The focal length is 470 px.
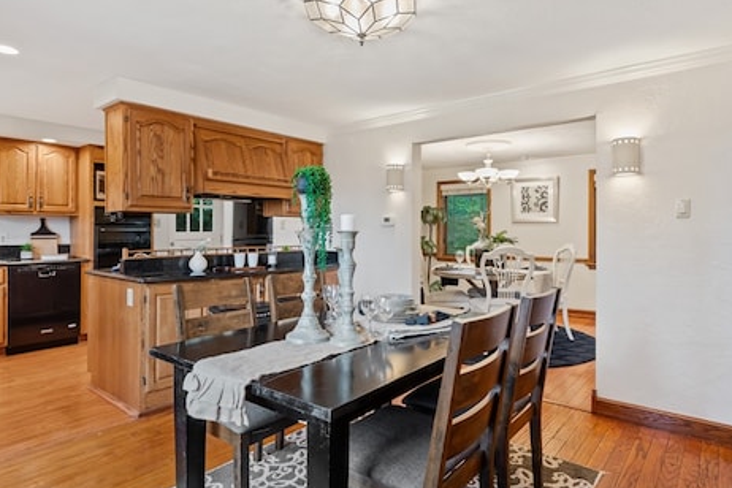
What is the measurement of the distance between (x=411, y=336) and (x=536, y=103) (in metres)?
2.16

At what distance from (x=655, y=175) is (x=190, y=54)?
2907mm

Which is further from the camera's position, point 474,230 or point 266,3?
point 474,230

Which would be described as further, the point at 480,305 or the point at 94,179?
the point at 94,179

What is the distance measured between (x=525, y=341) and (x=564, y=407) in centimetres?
179

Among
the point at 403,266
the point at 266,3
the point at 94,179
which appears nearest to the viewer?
the point at 266,3

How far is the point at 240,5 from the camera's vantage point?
2.17m

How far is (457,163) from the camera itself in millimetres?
7204

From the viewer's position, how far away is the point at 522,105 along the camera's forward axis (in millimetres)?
3400

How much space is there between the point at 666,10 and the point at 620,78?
2.62ft

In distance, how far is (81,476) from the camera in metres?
2.33

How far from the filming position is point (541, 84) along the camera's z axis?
3.26m

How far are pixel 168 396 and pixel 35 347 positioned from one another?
2406 millimetres

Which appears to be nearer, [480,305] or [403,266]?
[480,305]

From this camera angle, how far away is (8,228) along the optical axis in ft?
16.4

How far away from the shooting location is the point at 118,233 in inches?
201

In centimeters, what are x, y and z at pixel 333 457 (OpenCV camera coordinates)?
(-9, 58, 131)

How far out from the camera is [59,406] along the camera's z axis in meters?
3.24

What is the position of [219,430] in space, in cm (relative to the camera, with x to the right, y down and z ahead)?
(-57, 73, 187)

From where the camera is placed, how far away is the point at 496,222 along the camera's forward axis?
7118mm

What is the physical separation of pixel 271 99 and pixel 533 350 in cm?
281

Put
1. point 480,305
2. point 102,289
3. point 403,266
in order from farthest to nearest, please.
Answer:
point 403,266 → point 102,289 → point 480,305

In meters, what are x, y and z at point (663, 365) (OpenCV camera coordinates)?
(1.80, 0.73, 2.88)
